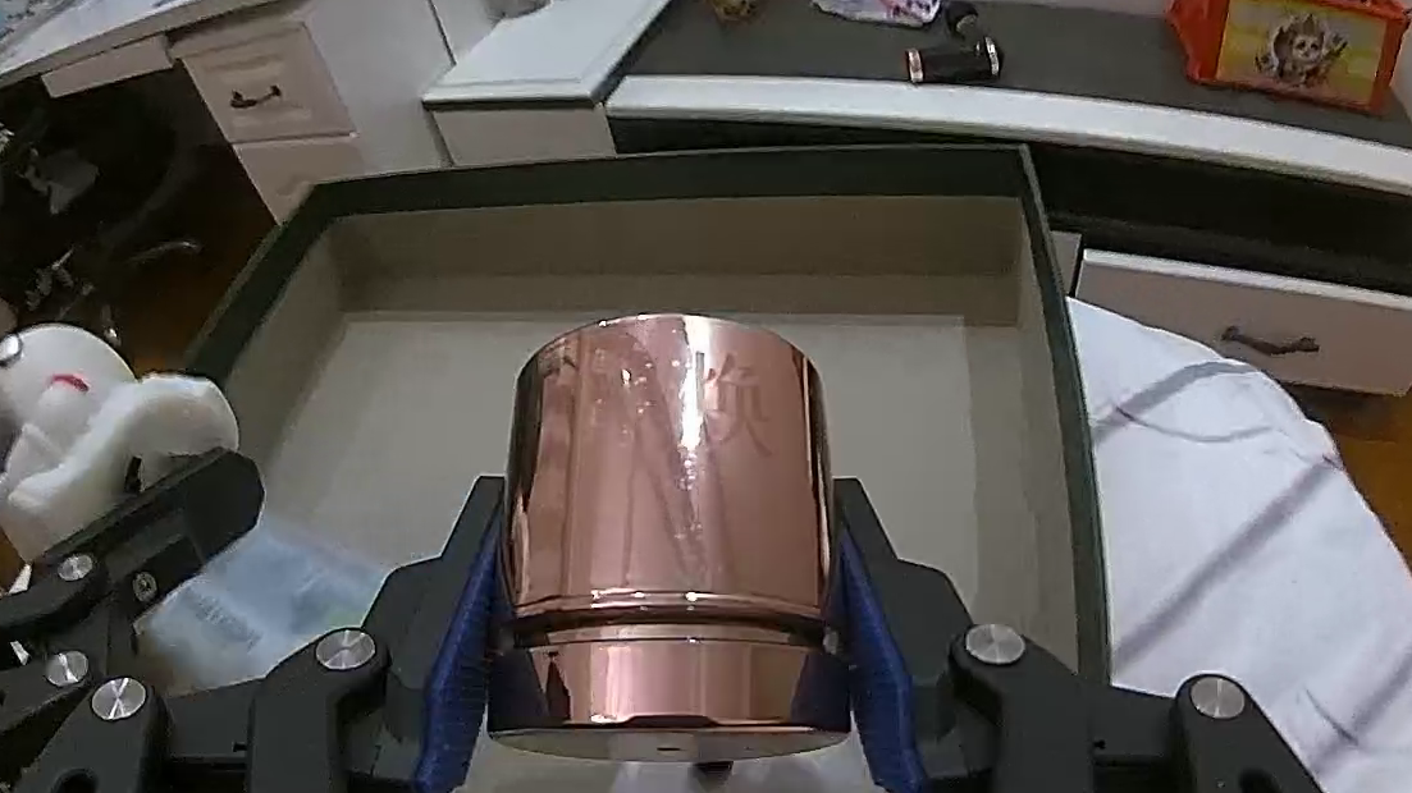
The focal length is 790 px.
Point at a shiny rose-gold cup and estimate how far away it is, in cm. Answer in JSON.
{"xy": [666, 549], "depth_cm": 8.6}
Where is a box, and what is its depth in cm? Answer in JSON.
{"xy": [1278, 41], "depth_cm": 75.3}
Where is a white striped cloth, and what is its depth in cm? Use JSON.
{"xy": [1250, 560], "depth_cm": 17.0}
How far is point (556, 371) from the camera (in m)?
0.105
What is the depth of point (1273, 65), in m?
0.778
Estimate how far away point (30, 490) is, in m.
0.101
